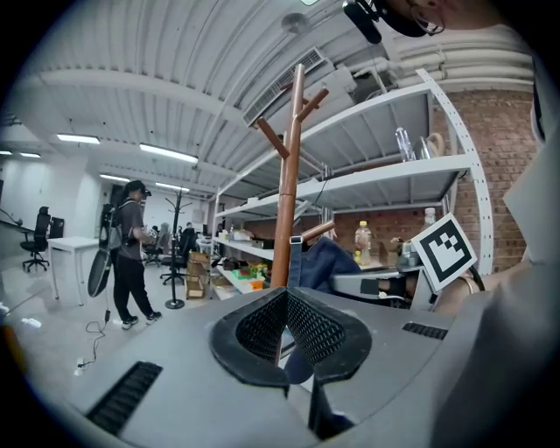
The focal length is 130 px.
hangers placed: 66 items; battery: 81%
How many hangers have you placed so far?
I have placed 66 items so far.
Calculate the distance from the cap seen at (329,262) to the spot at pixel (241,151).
303 cm
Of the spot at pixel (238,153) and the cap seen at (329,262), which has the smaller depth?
The cap seen at (329,262)
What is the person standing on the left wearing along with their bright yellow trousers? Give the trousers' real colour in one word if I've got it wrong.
Black
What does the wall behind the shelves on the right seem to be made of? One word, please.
Brick
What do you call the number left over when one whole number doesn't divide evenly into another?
The remainder
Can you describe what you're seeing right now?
I see a workshop or office space with a wooden coat stand in front of my gripper, white metal shelves along a brick wall, and a person in dark clothes standing to the left.
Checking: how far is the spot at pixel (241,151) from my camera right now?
258 cm
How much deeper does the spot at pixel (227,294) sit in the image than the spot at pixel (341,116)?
115 cm
